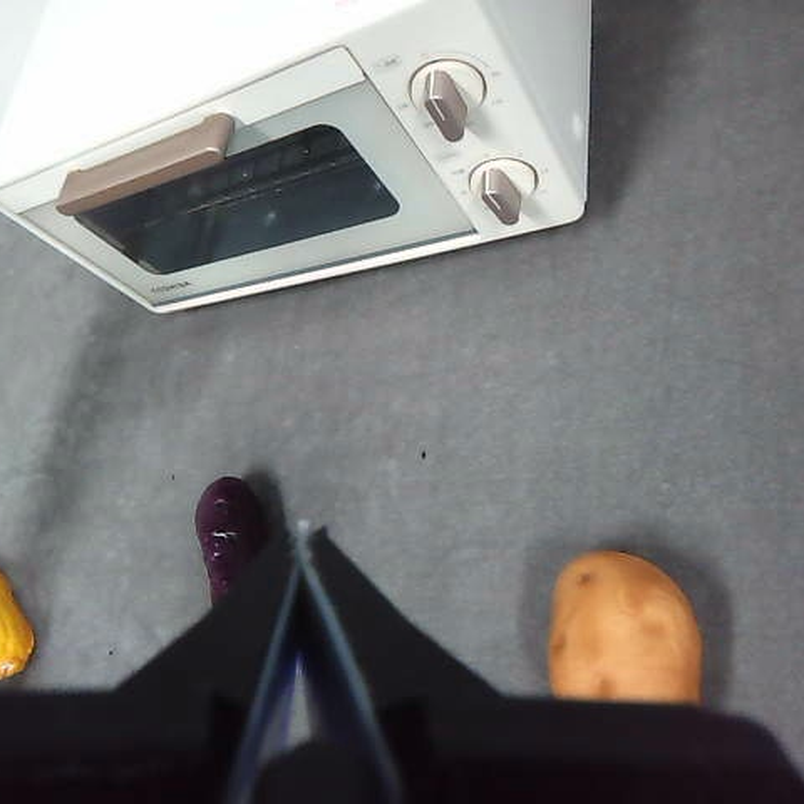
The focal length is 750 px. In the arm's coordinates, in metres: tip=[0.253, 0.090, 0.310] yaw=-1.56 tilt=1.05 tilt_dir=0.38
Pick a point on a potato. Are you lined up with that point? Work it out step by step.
Potato: pixel (623, 644)
Where the gripper would land if it went straight down: (649, 762)
Gap right in the image ≈ 0.009 m (measured parallel to the ground, though from here the point appears left of the landing spot)
Gap up in the image ≈ 0.040 m
Image right, in the arm's axes = (cos(yaw), sin(yaw)) = (cos(-1.56), sin(-1.56)) = (0.011, -1.000)
Image up, in the arm's axes = (-sin(yaw), cos(yaw)) = (1.000, 0.011)
Move = gap right * image right + gap up * image up = 0.009 * (0.011, -1.000) + 0.040 * (1.000, 0.011) = (0.040, -0.009) m
Goal = tip + move = (0.253, 0.090) + (0.040, -0.009) = (0.293, 0.081) m
Length of the move = sqrt(0.040^2 + (-0.009)^2) = 0.041 m
Lined up (within 0.02 m)? 0.041 >= 0.02, so no
